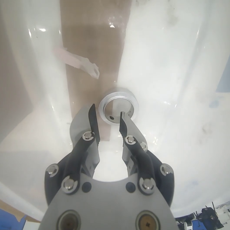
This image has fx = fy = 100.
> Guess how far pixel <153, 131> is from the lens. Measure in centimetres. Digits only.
17.3
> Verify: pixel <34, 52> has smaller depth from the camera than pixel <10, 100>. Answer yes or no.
yes
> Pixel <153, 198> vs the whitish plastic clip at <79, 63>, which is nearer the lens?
pixel <153, 198>
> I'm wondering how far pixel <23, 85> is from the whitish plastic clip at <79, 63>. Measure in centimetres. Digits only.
7.5
